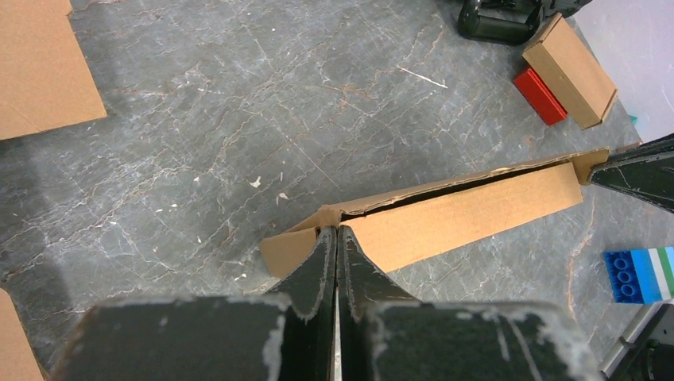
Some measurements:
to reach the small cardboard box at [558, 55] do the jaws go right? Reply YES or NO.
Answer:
YES.
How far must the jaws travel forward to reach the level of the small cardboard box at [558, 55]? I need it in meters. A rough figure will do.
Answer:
0.31 m.
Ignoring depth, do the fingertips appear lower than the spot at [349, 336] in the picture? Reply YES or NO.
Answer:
NO.
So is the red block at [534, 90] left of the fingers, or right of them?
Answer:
Right.
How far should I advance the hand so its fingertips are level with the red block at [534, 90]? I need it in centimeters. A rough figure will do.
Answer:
30 cm.
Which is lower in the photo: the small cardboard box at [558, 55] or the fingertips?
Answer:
The fingertips.
